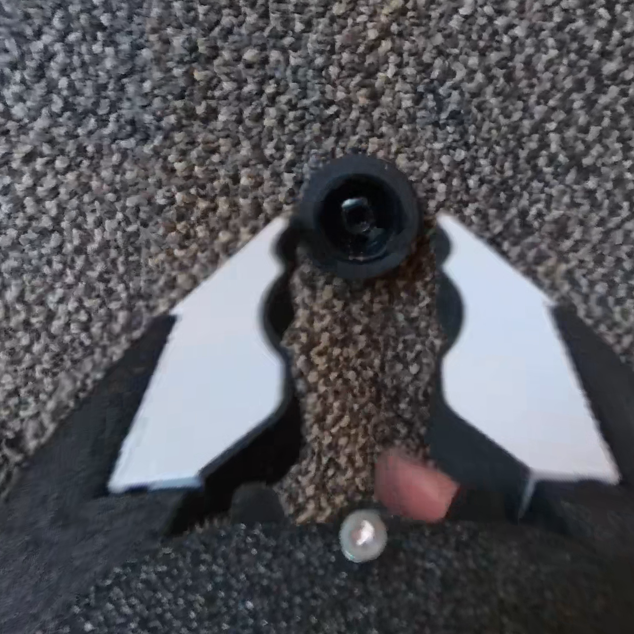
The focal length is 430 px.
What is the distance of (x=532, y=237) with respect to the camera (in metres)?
0.15

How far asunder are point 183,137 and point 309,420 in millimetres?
120

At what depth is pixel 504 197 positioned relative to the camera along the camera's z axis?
5.69 inches

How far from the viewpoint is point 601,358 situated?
0.08 meters

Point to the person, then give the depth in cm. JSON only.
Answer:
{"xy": [414, 490], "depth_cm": 18.9}

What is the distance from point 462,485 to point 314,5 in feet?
0.47

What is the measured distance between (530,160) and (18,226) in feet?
0.61

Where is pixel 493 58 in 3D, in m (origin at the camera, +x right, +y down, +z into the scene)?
(0.060, -0.088, 0.127)

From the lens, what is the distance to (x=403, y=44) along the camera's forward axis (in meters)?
0.13

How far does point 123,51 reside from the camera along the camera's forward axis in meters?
0.14

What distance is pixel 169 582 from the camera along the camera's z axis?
5.4cm

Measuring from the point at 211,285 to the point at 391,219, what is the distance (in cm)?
6.7

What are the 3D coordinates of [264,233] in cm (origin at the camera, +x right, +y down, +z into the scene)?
(-1.3, -2.5, 12.1)

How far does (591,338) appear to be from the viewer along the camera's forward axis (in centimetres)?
8.2

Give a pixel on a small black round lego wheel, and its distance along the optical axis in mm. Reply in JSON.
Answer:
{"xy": [357, 217], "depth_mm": 145}

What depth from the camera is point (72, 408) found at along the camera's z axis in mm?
195
